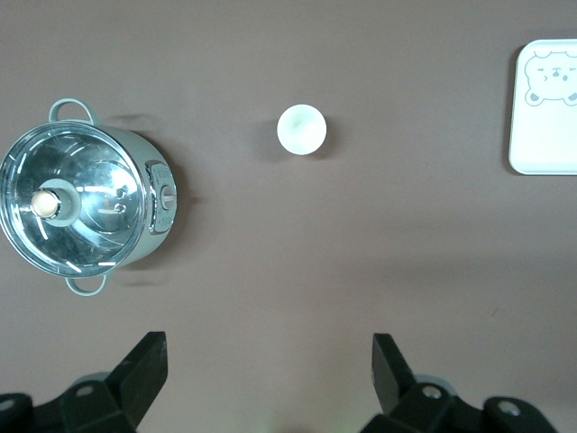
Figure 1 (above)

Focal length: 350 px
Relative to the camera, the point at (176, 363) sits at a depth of 699 mm.
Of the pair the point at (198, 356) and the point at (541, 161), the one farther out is the point at (198, 356).
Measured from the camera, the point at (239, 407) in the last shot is 701 mm away.
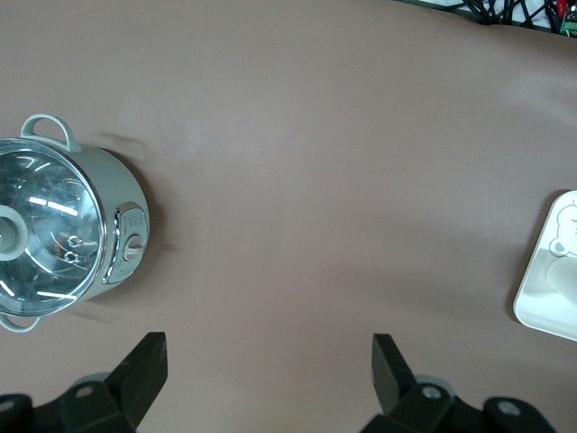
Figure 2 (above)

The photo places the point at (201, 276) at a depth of 590 mm.
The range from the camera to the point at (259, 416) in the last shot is 608 mm.
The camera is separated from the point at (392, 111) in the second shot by 536 mm.
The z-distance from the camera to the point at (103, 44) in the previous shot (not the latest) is 632 mm.
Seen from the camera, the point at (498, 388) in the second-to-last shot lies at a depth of 661 mm.
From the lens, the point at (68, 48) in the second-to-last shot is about 637 mm away.
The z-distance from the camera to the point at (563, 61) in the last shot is 509 mm.
